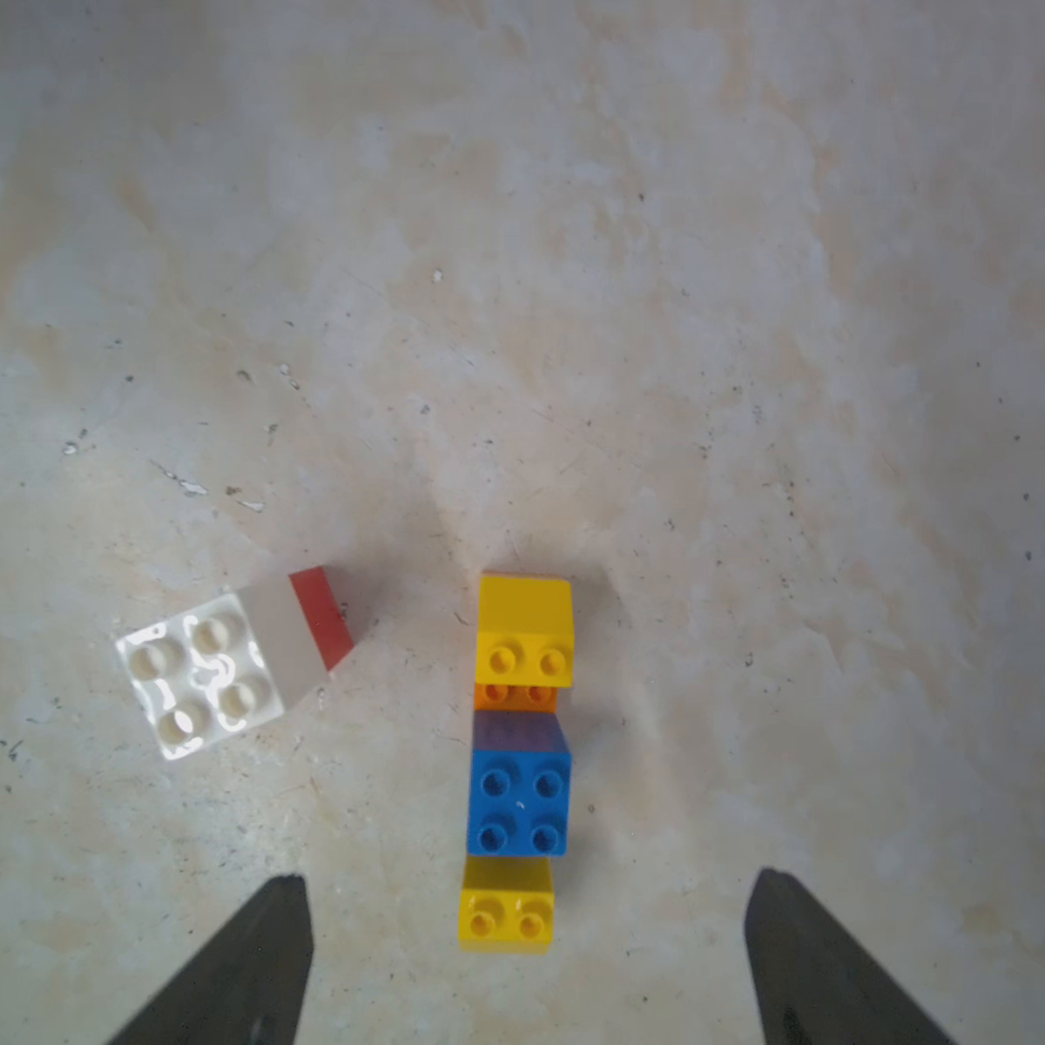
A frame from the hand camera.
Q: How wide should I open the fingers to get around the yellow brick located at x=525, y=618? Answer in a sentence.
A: The yellow brick located at x=525, y=618 is roughly 30 millimeters across.
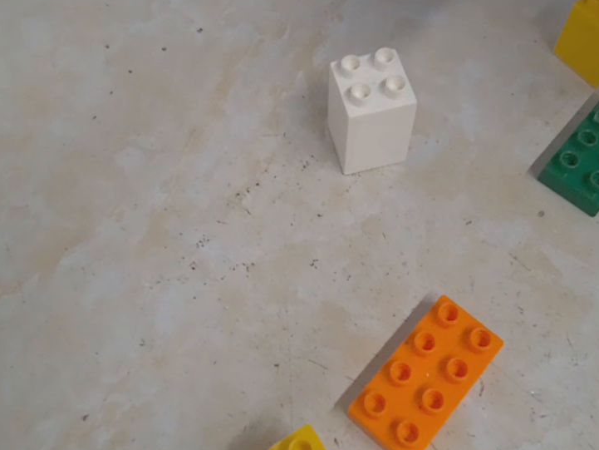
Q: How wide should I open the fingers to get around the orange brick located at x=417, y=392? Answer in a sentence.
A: The orange brick located at x=417, y=392 is roughly 31 millimeters across.
